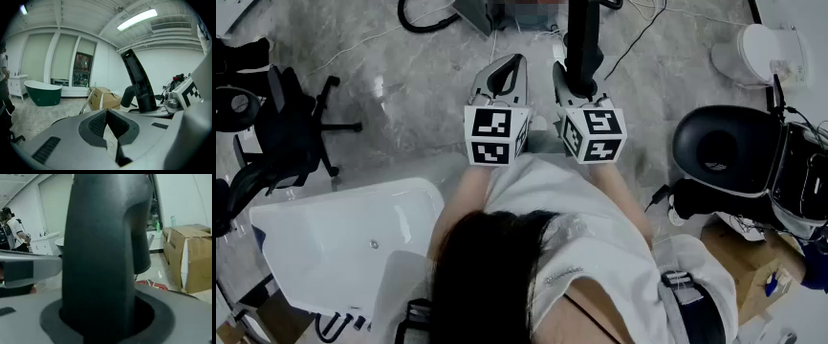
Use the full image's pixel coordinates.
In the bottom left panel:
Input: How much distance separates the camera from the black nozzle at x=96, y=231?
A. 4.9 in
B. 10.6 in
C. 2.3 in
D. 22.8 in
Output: C
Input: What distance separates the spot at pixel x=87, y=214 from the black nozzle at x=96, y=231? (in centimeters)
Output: 1.2 cm
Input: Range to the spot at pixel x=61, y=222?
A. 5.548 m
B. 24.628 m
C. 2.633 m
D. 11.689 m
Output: C
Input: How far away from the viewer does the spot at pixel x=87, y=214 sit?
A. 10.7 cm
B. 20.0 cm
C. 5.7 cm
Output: C
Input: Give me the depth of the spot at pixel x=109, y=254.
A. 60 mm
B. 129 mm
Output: A
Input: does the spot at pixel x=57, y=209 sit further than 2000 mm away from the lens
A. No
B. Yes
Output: B
